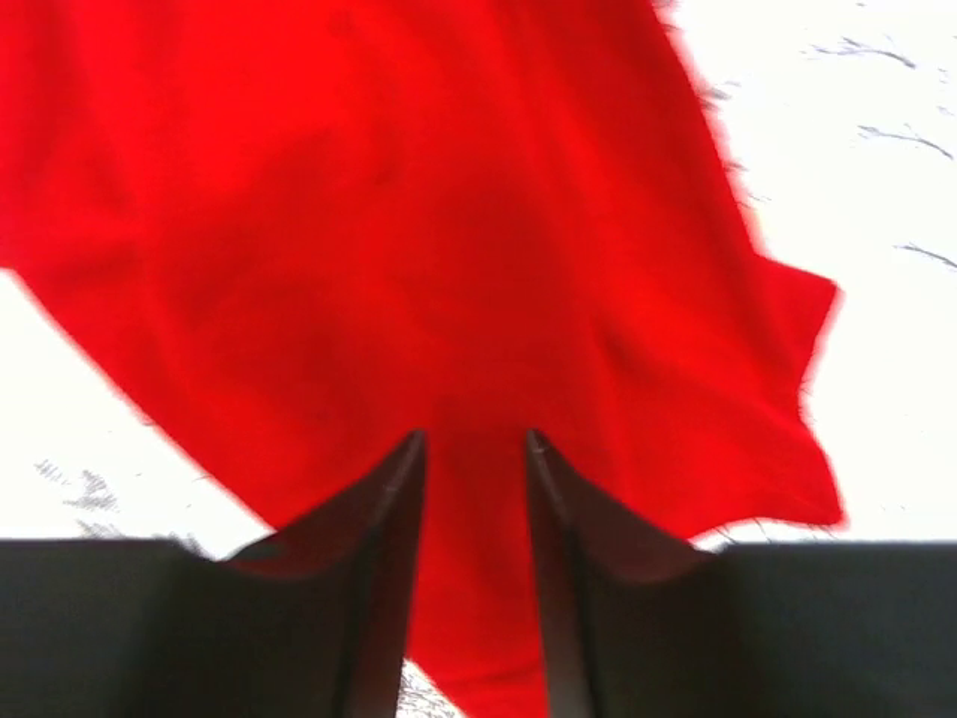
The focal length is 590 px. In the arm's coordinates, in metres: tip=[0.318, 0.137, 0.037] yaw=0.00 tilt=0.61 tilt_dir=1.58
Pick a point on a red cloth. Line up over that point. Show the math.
Red cloth: pixel (326, 228)
Where the gripper would land: (475, 418)
Gap right in the image ≈ -0.038 m
Gap up in the image ≈ 0.053 m
Image right, in the arm's axes = (cos(yaw), sin(yaw)) = (cos(0.00), sin(0.00)) = (1.000, 0.000)
Image up, in the arm's axes = (-sin(yaw), cos(yaw)) = (0.000, 1.000)
Move = gap right × image right + gap up × image up = -0.038 × (1.000, 0.000) + 0.053 × (0.000, 1.000) = (-0.038, 0.053) m
Goal = tip + move = (0.318, 0.137) + (-0.038, 0.053) = (0.280, 0.190) m
Length of the move = √((-0.038)² + 0.053²) = 0.065 m
Already lined up (within 0.02 m)? 0.065 ≥ 0.02, so no
